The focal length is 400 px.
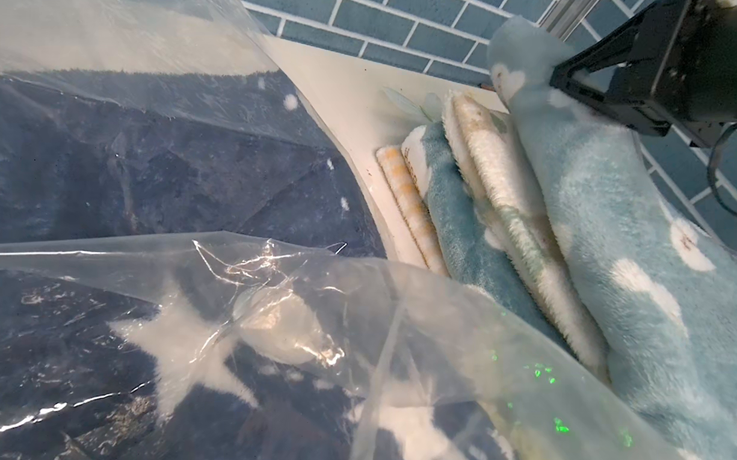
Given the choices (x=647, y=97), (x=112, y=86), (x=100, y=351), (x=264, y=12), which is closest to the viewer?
(x=100, y=351)

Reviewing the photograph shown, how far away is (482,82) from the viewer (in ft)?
2.325

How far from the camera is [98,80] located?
0.714ft

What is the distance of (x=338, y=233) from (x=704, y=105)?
0.217 m

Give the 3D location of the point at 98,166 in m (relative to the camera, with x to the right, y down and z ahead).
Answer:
(-0.129, -0.028, 0.186)

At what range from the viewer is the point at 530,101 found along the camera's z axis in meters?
0.321

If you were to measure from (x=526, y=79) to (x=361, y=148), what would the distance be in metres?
0.164

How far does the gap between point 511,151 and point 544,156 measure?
0.110 feet

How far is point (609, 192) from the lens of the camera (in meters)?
0.288

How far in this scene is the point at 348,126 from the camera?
44.4 cm

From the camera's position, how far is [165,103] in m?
0.229

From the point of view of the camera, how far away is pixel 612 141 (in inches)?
11.55

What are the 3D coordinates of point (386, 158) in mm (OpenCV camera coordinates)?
(16, -66, 425)

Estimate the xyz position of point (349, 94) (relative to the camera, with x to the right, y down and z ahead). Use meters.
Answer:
(-0.025, -0.143, 0.484)

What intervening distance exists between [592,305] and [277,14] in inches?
16.98

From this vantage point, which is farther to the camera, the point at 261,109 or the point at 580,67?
the point at 580,67

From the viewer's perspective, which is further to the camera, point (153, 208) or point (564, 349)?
point (564, 349)

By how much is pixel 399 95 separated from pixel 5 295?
0.472 metres

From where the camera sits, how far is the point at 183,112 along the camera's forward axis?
23.1 centimetres

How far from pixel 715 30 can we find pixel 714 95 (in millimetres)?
31

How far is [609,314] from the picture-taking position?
0.879 ft

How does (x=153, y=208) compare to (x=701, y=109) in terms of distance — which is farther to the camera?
(x=701, y=109)

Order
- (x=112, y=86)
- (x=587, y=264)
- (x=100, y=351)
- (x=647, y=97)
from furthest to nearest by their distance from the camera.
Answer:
1. (x=587, y=264)
2. (x=647, y=97)
3. (x=112, y=86)
4. (x=100, y=351)
